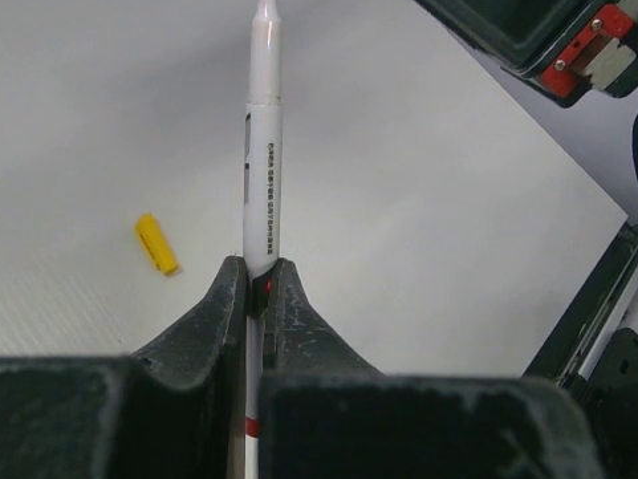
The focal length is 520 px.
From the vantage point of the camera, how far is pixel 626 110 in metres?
0.56

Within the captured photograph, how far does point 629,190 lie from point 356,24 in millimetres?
361

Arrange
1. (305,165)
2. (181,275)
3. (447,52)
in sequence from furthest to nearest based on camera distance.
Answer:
(447,52)
(305,165)
(181,275)

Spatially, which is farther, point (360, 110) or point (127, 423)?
point (360, 110)

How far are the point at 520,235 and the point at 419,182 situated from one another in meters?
0.11

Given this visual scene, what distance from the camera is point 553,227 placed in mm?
524

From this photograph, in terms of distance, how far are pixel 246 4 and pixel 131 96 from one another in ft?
0.56

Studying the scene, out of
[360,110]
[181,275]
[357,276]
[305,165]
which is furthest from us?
[360,110]

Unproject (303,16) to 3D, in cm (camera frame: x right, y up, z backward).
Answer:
(-1.6, 22.3, -50.8)

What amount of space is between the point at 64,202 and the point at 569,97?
0.984 feet

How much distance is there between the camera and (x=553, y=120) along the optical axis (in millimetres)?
609

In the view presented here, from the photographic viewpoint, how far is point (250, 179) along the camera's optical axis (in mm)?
140

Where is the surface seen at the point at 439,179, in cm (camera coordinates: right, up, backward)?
(11.0, 5.5, -48.3)

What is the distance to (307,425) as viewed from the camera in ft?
0.11

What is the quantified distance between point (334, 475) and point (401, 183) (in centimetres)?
44.0

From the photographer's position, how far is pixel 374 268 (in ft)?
1.33

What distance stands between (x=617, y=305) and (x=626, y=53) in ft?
1.53

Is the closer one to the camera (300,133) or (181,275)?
(181,275)

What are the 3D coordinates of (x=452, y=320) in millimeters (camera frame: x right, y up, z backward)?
(104, -63, -417)

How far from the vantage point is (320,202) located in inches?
16.24

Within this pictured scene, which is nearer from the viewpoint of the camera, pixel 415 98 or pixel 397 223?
pixel 397 223

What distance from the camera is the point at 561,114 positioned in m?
0.60

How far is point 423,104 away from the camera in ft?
1.73
